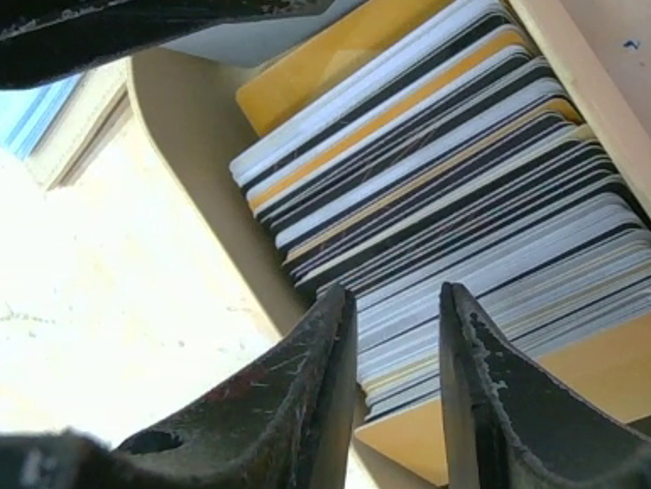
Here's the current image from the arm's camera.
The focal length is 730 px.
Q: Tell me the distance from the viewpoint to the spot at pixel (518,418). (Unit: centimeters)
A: Around 8.0 centimeters.
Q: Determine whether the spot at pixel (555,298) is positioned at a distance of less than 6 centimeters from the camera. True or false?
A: False
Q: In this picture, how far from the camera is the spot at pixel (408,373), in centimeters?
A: About 18.2 centimeters.
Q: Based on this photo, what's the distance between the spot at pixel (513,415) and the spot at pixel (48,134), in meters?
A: About 0.237 meters, straight-line.
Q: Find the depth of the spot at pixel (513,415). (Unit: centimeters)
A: Estimated at 8.2 centimeters.
